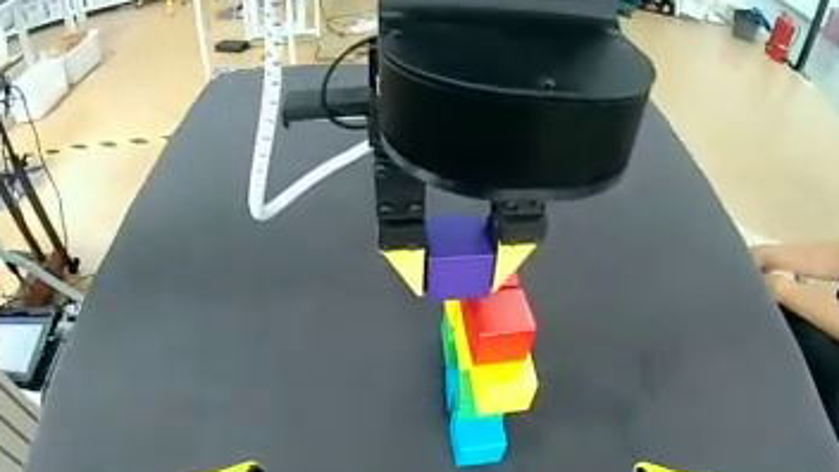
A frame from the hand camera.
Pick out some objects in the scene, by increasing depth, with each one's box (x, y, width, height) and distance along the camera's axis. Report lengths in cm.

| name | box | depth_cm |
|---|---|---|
| yellow block | [381, 248, 46, 48] | 23.2 |
| yellow block | [491, 243, 48, 48] | 23.8 |
| red block | [462, 284, 74, 81] | 25.7 |
| yellow block | [472, 358, 67, 57] | 27.1 |
| blue block | [448, 412, 60, 55] | 30.8 |
| red fire extinguisher | [765, 12, 31, 50] | 313.7 |

